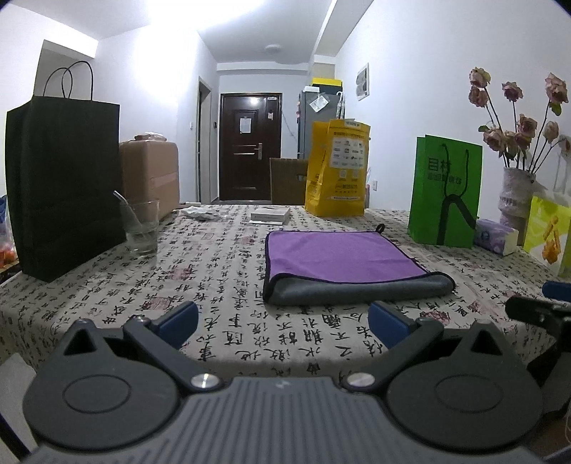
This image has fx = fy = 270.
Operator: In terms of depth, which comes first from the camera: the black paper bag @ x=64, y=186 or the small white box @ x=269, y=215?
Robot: Going with the black paper bag.
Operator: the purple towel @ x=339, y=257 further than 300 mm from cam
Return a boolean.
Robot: True
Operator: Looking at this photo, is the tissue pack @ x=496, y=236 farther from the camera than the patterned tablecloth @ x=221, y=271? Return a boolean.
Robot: True
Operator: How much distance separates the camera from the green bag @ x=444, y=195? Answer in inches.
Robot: Approximately 22 in.
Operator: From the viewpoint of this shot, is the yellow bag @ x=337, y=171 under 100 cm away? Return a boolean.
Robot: True
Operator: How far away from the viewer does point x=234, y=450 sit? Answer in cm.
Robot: 4 cm or so.
